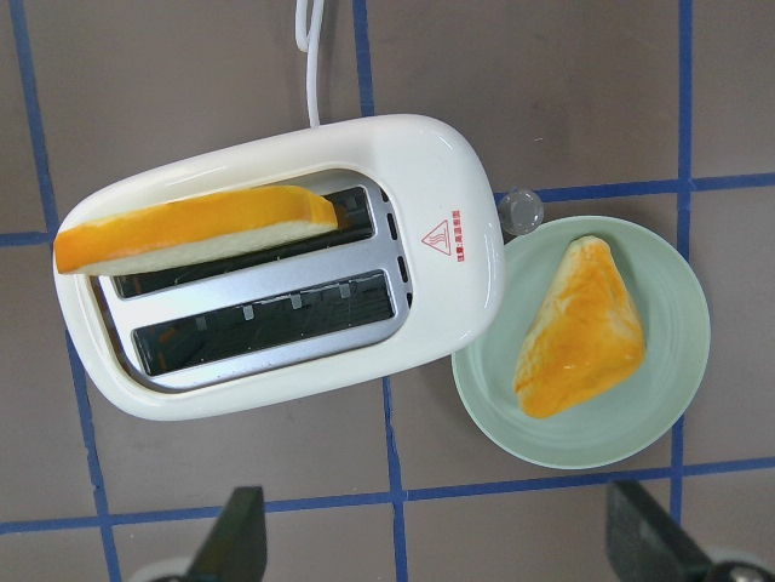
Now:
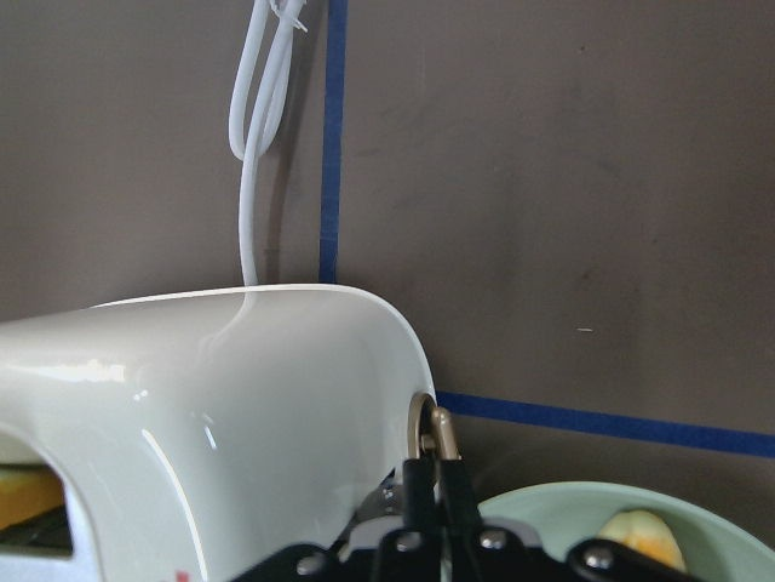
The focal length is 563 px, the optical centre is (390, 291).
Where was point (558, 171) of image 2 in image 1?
[513, 43]
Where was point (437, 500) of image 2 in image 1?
on the gripper
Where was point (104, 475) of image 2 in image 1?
[405, 173]
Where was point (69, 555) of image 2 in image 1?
[369, 236]
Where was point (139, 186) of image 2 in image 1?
[203, 82]
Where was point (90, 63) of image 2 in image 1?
out of view
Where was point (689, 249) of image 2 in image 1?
[589, 82]
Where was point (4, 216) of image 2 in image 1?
[63, 123]
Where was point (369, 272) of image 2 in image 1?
hidden
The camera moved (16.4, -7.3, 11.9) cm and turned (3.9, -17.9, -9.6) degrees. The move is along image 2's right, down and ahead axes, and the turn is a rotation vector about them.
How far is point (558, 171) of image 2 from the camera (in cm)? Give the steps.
Same point in image 1: (513, 43)
Lens distortion: small
Corrected for the turn = (513, 43) rotated by (-3.9, 17.9, 9.6) degrees = (754, 99)
Shift in x = 754 - 558 = 196 px
Pixels from centre = 754 - 390 = 364 px
Depth = (focal length * move right - pixels from centre * move ahead) / shift = (563 * 16.4 - 364 * 11.9) / 196 = (9233.2 - 4331.6) / 196 = 4901.6 / 196 = 25.0 cm
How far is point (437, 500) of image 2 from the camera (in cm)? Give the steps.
Same point in image 1: it moves with the camera, so can't triangulate
Estimated depth ≈ 13.4 cm
